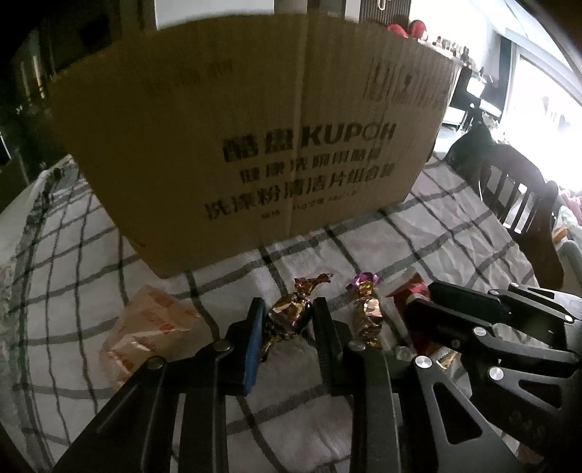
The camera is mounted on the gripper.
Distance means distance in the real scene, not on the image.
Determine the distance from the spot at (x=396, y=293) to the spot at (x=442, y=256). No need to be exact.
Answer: 8 cm
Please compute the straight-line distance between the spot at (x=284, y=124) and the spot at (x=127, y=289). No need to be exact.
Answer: 16 cm
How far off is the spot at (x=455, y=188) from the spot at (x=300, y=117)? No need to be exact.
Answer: 26 cm
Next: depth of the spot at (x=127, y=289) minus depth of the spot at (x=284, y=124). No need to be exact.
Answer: 5 cm
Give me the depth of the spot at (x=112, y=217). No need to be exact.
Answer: 9 cm
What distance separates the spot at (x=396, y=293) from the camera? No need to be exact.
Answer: 13 cm
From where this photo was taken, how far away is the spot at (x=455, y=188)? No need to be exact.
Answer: 23 cm
